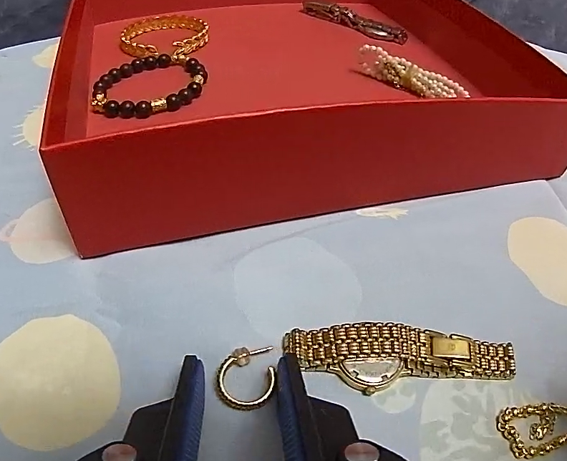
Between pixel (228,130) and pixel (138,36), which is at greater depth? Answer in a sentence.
Pixel (138,36) is the more distant one.

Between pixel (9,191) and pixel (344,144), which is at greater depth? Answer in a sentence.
Pixel (9,191) is the more distant one.

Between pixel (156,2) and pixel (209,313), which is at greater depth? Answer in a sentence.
Pixel (156,2) is the more distant one.

